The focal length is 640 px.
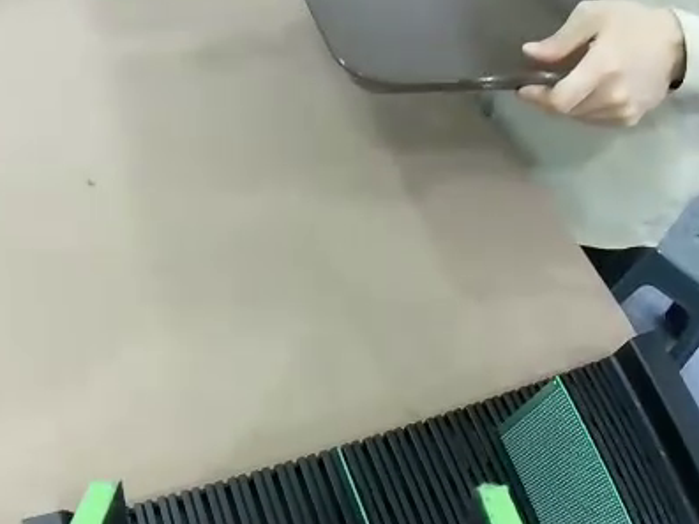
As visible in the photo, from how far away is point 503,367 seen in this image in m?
0.484

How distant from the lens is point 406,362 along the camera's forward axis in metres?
0.475

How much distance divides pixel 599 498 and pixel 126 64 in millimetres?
620

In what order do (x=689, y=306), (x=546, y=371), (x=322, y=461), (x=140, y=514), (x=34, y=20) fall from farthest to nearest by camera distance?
(x=689, y=306), (x=34, y=20), (x=546, y=371), (x=322, y=461), (x=140, y=514)

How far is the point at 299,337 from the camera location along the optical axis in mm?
476

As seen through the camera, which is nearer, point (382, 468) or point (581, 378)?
point (382, 468)

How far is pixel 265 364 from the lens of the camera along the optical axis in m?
0.458

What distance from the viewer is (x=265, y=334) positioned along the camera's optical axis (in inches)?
18.64

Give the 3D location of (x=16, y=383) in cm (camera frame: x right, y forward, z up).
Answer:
(-24.7, 41.8, -8.7)

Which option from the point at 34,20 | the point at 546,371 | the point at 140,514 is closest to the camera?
the point at 140,514

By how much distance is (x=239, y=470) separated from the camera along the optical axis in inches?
16.02

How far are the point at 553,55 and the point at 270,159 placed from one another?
0.275 metres

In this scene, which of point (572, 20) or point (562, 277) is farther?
point (562, 277)

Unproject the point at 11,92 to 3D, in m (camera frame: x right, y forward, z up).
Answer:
(-0.364, 0.609, 0.195)

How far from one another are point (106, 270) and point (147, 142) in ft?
0.508

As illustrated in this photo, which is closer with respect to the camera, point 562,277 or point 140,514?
point 140,514

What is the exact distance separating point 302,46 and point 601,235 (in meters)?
0.403

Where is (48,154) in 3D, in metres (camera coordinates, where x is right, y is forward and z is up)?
(-0.288, 0.559, 0.110)

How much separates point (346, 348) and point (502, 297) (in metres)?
0.145

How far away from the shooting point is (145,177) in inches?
21.77

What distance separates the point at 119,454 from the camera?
1.315 feet

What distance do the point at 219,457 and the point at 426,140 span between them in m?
0.377

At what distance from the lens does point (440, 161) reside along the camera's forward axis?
0.615m
